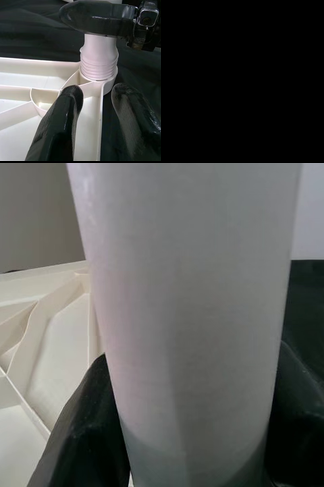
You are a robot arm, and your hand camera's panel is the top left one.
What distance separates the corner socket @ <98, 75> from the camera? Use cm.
16.7cm
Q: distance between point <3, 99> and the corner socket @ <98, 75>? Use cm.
13.5cm
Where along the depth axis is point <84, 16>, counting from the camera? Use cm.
10.0cm
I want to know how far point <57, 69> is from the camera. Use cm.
20.7cm
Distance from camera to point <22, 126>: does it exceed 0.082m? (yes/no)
yes
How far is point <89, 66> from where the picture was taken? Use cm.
16.4cm
